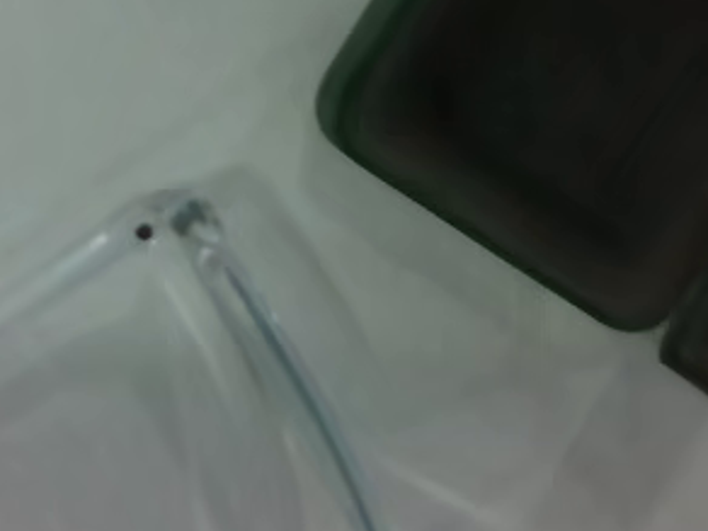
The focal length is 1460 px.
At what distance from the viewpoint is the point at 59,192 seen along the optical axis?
215 millimetres

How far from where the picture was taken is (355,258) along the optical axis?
229 mm

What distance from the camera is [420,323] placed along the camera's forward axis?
0.23 meters

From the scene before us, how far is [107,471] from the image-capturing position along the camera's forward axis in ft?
0.74

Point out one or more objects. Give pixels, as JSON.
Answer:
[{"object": "clear glasses", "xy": [197, 345]}, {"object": "green glasses case", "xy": [680, 6]}]

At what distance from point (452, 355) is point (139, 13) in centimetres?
7.4

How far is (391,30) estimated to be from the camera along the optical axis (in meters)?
0.22

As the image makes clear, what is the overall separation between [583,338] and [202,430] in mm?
63

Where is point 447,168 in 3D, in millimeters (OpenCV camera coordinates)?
(14, -15, 223)

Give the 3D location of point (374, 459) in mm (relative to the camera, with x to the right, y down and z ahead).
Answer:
(3, 31, 238)

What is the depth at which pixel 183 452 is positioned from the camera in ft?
0.75

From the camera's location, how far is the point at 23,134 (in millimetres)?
212

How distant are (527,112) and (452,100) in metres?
0.01

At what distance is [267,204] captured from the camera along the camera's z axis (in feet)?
0.73

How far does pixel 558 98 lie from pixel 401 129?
0.084ft
